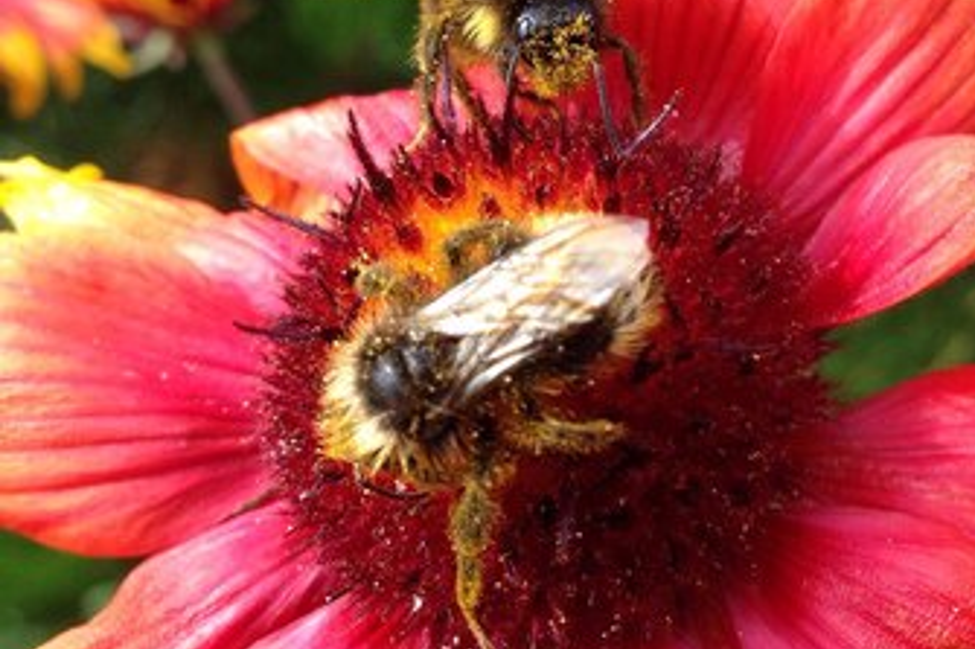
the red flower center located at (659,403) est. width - 2.8 cm
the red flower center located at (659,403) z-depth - 14.0 cm
